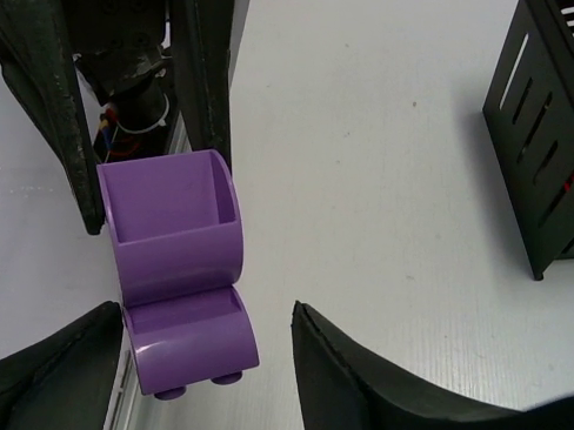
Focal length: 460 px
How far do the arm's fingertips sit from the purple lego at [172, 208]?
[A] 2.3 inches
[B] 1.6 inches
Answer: B
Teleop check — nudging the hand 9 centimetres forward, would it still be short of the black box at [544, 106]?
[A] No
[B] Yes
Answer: B
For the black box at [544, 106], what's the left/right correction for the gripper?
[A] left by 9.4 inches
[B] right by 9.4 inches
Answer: B
